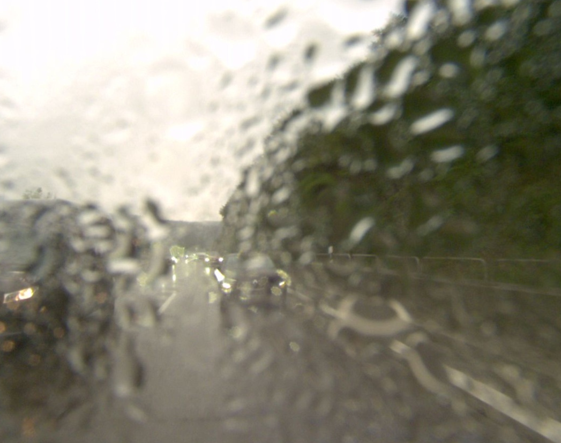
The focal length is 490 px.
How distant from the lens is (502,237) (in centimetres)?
2787

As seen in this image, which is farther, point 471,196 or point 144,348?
point 471,196

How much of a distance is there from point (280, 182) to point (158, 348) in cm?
5826

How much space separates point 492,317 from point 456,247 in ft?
76.6

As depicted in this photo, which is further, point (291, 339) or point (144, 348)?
point (291, 339)

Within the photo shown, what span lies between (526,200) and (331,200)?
60.1ft

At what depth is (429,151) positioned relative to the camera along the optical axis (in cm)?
3289

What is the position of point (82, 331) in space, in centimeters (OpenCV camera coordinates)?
(-415, 229, 958)

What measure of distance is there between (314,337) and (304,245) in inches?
1271

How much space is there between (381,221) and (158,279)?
54.3 feet

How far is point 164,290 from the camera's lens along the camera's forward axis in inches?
774

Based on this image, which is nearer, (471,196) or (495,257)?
(495,257)

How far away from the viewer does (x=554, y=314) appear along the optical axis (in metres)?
6.27

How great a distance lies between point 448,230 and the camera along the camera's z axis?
98.4 feet

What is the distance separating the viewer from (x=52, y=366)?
6.72 metres

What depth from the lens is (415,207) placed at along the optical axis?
3425 cm

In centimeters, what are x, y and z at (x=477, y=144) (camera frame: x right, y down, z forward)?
(1344, -522, 3676)

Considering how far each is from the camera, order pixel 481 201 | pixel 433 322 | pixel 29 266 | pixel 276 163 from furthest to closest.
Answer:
1. pixel 276 163
2. pixel 481 201
3. pixel 433 322
4. pixel 29 266

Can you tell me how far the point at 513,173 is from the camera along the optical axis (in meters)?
30.1

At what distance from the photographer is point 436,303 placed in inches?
369

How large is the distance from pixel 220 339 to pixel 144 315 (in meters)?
4.18

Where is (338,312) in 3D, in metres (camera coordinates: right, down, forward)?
(1.34, 2.22, 12.05)

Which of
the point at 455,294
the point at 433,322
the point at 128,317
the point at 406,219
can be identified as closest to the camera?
the point at 455,294
